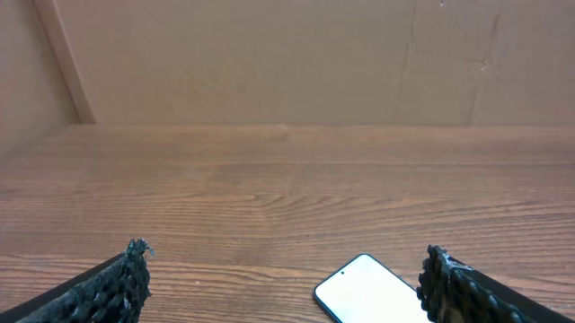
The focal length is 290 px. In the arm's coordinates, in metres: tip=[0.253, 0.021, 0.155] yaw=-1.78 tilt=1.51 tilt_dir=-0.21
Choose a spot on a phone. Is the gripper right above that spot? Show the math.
Phone: at (368, 292)
Where the gripper would land: below the picture
Offset right in the picture ≈ 0.072 m
Offset up in the picture ≈ 0.104 m
Picture right, in the arm's axes = (cos(yaw), sin(yaw)) = (cos(-1.78), sin(-1.78)) = (-0.208, -0.978)
Picture up, in the arm's axes = (-sin(yaw), cos(yaw)) = (0.978, -0.208)
Move = offset right × picture right + offset up × picture up = 0.072 × (-0.208, -0.978) + 0.104 × (0.978, -0.208) = (0.087, -0.092) m
Target = tip + move = (0.253, 0.021) + (0.087, -0.092) = (0.340, -0.071) m
Distance to move = √(0.087² + (-0.092)²) = 0.127 m
Lined up (within 0.02 m)? 0.127 ≥ 0.02, so no
